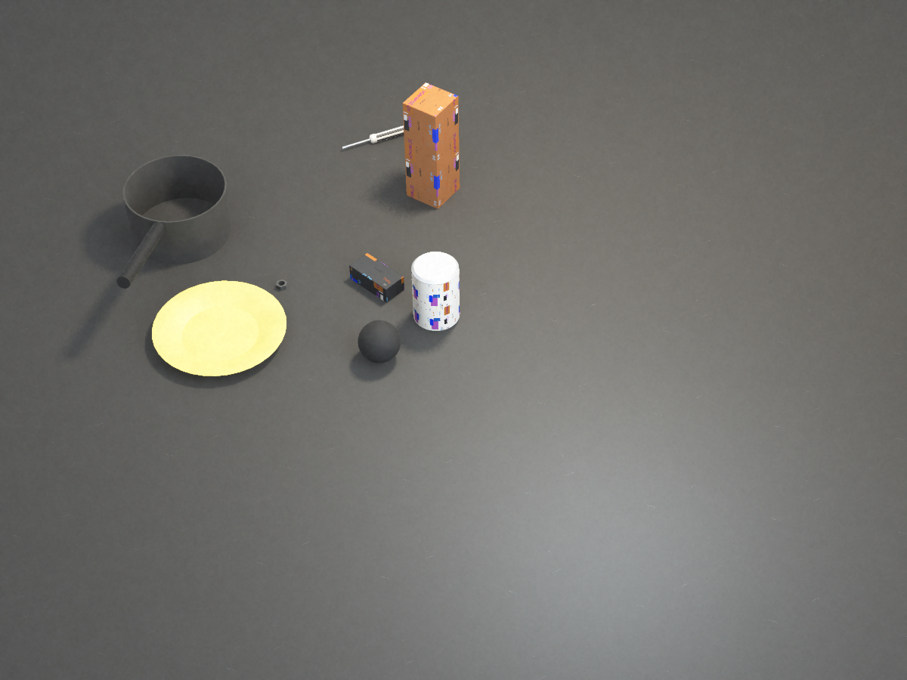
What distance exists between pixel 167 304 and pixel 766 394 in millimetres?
952

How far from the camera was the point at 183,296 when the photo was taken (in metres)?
2.873

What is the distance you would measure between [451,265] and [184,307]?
440mm

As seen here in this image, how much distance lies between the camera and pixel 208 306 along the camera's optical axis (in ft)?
9.420

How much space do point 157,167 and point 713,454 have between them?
41.51 inches

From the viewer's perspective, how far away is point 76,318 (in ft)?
9.398

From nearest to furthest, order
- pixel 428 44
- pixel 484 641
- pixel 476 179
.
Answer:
pixel 484 641 → pixel 476 179 → pixel 428 44

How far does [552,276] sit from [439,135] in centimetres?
29.6

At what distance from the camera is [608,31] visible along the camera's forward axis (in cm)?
338.3

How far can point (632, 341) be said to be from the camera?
2810mm

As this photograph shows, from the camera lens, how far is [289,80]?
329.2 centimetres

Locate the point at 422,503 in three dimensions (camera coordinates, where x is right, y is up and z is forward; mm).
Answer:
(-44, -237, 2587)

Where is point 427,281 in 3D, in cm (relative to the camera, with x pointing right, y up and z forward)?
(-4.0, 9.0, 275.5)

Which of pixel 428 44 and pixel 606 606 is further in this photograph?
pixel 428 44

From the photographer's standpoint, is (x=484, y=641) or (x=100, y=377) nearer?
(x=484, y=641)

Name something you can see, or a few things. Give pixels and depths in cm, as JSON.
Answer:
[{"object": "box", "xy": [431, 145], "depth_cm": 294.2}]

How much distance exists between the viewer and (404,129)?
2.957 m

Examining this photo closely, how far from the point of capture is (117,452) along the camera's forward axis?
8.739ft
